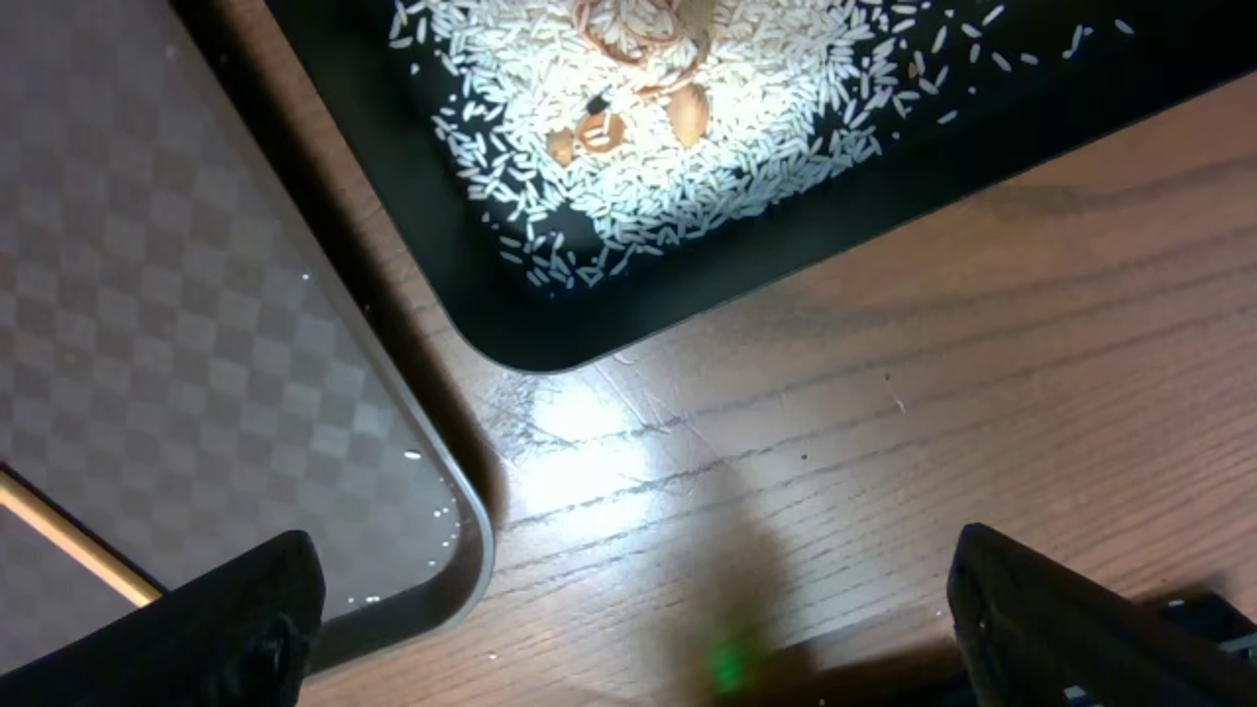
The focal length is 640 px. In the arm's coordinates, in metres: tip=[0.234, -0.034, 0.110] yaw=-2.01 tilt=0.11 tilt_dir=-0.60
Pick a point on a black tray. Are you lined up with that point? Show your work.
Black tray: pixel (1028, 118)
Spot straight below the gripper: (617, 338)
Gap right in the picture ≈ 0.115 m
Gap up in the picture ≈ 0.070 m
Picture right, in the arm's axes = (cos(yaw), sin(yaw)) = (cos(-2.01), sin(-2.01)) = (-0.425, -0.905)
Picture up, in the arm's axes = (-sin(yaw), cos(yaw)) = (0.905, -0.425)
Move = gap right × picture right + gap up × picture up = 0.115 × (-0.425, -0.905) + 0.070 × (0.905, -0.425) = (0.014, -0.134) m
New position = tip + move = (0.234, -0.034) + (0.014, -0.134) = (0.248, -0.168) m
Distance to move = √(0.014² + (-0.134)²) = 0.135 m
Lined up (within 0.02 m)? 0.135 ≥ 0.02, so no
